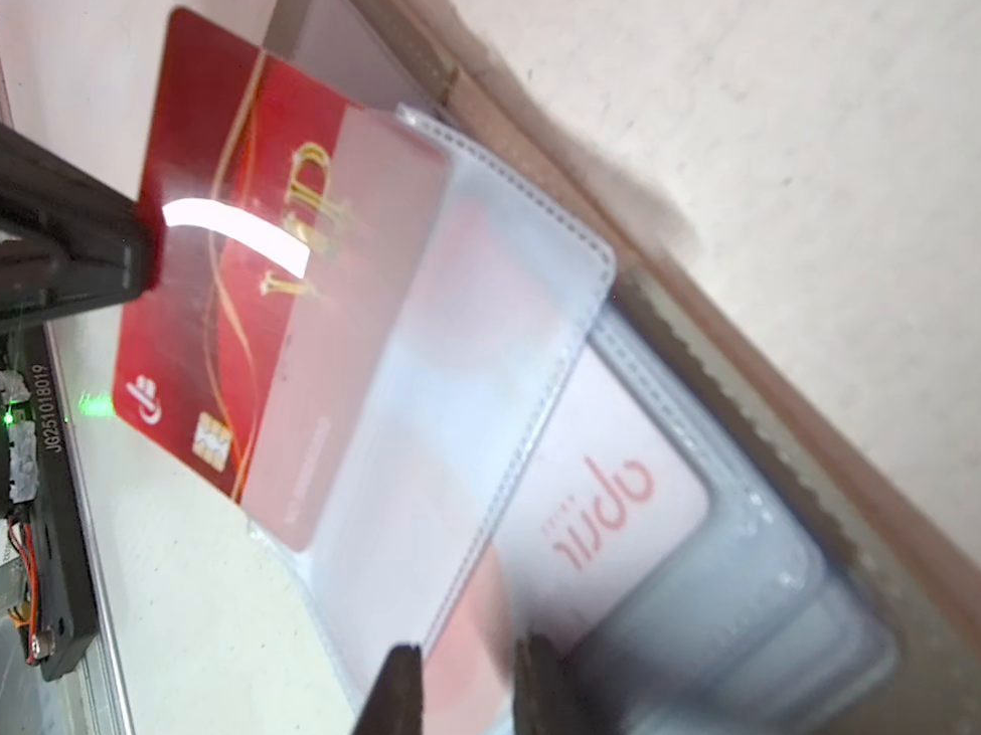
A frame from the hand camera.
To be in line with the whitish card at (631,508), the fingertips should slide 0.021 m right.
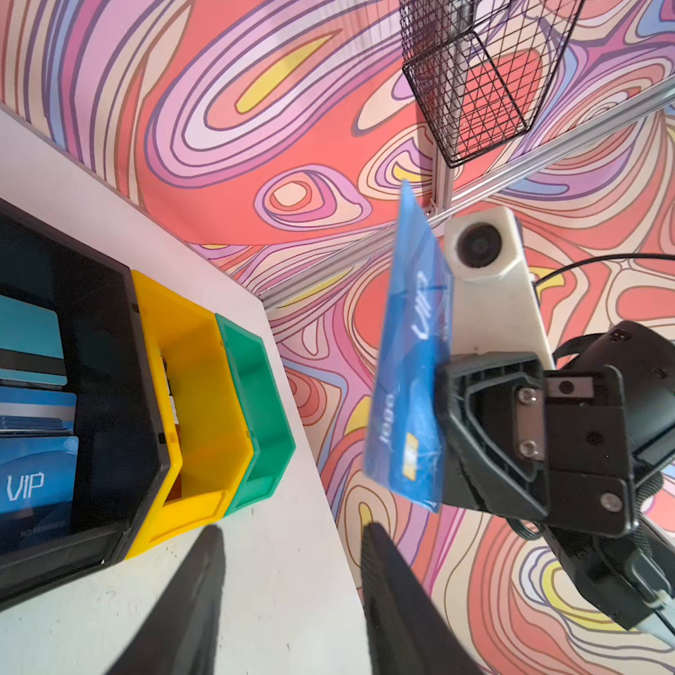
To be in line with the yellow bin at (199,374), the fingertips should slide 0.088 m left.
